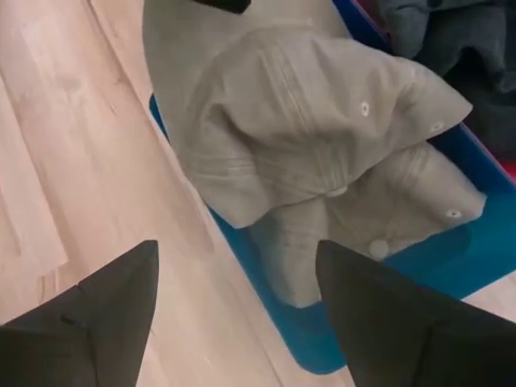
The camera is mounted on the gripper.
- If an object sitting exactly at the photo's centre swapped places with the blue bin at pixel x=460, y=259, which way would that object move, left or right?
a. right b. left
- a
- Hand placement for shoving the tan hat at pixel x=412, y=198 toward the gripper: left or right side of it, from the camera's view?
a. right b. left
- a
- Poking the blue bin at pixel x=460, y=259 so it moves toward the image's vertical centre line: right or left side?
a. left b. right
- b
